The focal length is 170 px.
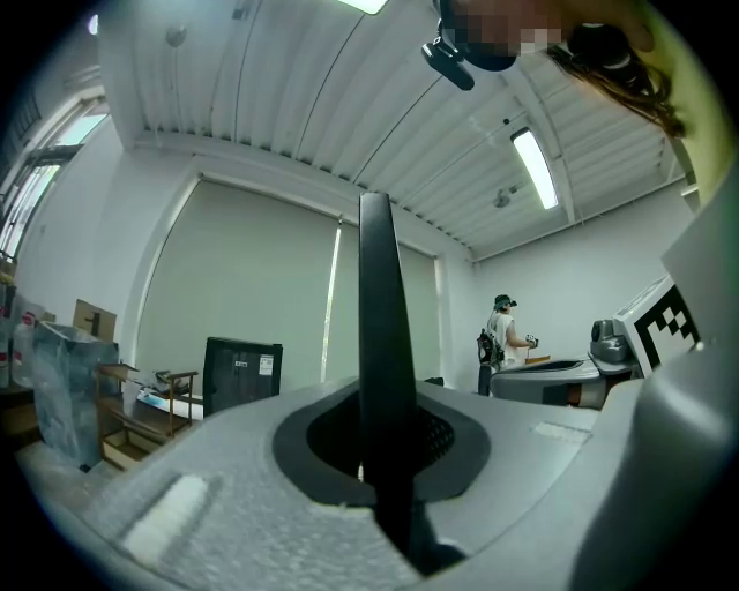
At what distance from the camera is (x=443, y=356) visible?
240.5 centimetres

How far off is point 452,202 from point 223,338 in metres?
2.72

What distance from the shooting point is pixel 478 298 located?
305.4 cm

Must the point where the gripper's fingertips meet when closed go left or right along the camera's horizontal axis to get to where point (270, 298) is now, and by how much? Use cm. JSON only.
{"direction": "left", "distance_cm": 92.7}

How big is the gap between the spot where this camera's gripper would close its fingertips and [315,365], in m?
1.65

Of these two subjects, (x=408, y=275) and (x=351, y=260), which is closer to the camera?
(x=351, y=260)

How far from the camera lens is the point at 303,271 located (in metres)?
1.68

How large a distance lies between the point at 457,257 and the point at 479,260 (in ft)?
1.76

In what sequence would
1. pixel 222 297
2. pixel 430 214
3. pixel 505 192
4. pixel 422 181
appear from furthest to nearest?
1. pixel 430 214
2. pixel 422 181
3. pixel 505 192
4. pixel 222 297

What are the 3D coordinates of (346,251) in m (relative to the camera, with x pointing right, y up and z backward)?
(-0.293, 0.472, -2.008)

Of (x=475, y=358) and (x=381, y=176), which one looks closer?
(x=381, y=176)

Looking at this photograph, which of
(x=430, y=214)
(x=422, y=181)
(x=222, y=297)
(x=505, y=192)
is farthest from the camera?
(x=430, y=214)

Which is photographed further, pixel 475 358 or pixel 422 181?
pixel 475 358

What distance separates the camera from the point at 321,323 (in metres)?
1.66

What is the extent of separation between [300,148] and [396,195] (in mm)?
1277

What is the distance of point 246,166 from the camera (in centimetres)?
136.4

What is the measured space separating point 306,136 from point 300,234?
3.363ft

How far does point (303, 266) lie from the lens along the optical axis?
1691 mm

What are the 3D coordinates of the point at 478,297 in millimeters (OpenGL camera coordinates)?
(2056, -120, -3056)

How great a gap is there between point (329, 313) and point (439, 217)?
2090 mm

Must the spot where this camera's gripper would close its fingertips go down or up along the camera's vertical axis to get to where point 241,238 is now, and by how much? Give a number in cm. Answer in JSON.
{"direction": "up", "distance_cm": 55.9}

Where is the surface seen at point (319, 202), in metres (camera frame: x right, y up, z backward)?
(-0.595, 1.003, -1.806)

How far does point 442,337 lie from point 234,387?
8.371ft

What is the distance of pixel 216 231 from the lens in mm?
1281

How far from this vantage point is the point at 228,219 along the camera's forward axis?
53.42 inches

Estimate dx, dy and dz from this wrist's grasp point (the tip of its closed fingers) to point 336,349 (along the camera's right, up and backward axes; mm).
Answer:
(-361, -530, -1565)

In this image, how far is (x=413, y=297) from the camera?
7.937 feet
